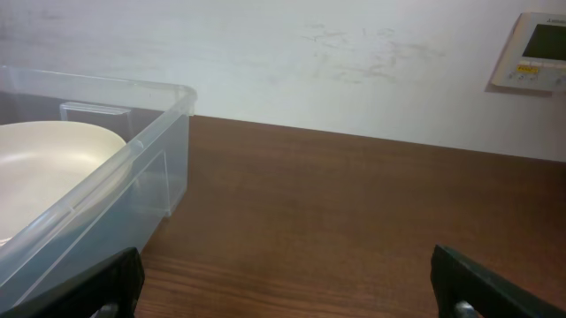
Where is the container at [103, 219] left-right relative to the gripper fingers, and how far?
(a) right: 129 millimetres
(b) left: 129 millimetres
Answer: (b)
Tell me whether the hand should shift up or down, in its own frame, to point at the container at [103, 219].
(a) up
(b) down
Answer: (b)
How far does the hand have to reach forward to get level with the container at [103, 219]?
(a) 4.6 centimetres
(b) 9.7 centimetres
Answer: (b)
